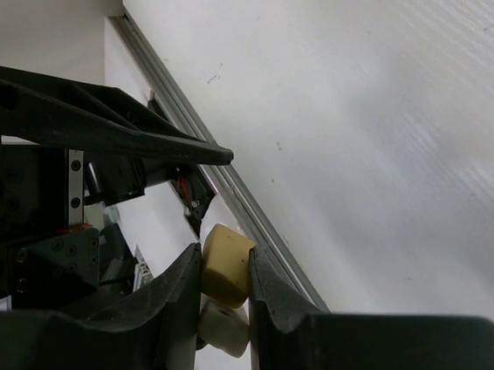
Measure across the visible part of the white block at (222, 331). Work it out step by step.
Physical size ≈ 1.5 cm
Opposite edges: (217, 348), (230, 309)
Size in pixels = √((230 − 217)² + (348 − 309)²) = 41 px
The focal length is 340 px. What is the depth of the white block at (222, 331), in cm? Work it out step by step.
Depth = focal length × physical size / size in pixels = 340 × 1.5 / 41 = 12.4 cm
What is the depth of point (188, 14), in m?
0.391
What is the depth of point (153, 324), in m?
0.066
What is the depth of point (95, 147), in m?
0.122
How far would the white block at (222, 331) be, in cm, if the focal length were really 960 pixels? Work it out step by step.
Depth = focal length × physical size / size in pixels = 960 × 1.5 / 41 = 35.1 cm
